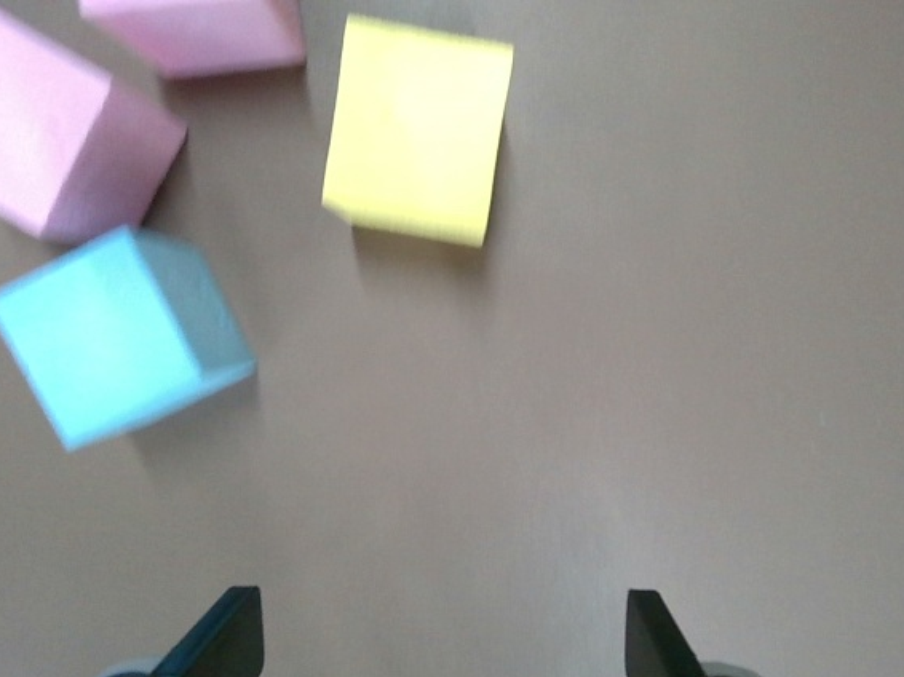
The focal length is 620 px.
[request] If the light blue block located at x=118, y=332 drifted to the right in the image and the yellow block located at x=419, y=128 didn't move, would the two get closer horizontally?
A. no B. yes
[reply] B. yes
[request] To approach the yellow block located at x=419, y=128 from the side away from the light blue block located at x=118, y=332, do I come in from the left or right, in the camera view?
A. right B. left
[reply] A. right
